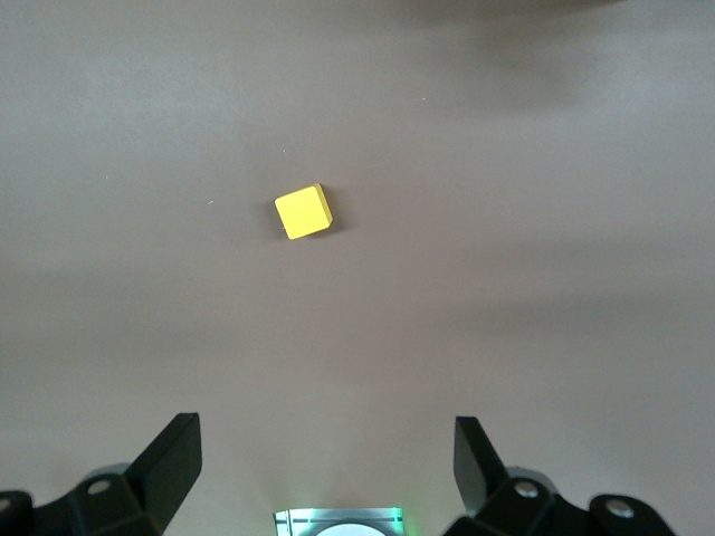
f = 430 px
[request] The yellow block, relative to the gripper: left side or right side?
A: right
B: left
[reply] B
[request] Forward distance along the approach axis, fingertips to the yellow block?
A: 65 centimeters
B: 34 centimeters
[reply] B
